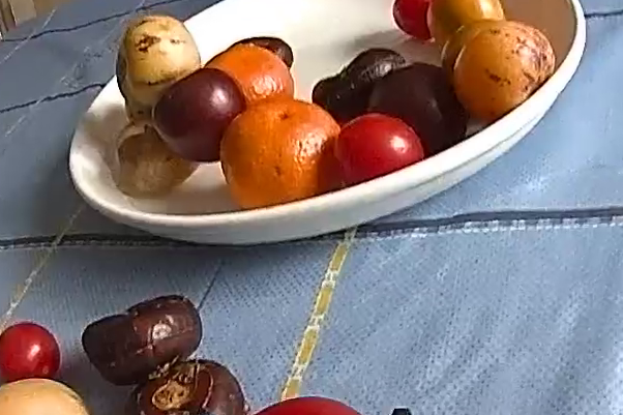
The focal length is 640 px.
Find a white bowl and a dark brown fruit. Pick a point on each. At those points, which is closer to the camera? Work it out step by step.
White bowl: pixel (330, 11), depth ≈ 37.8 cm
Dark brown fruit: pixel (129, 344), depth ≈ 19.9 cm
Depths: 19.9 < 37.8
Answer: dark brown fruit
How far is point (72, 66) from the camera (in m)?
0.520
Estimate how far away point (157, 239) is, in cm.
28.4
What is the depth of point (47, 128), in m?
0.432
